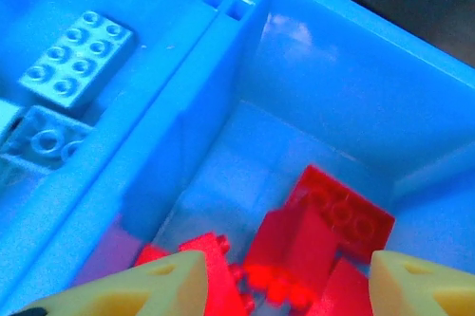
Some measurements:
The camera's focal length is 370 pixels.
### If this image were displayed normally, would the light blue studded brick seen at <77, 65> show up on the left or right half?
left

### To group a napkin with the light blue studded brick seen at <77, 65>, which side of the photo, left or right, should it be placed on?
left

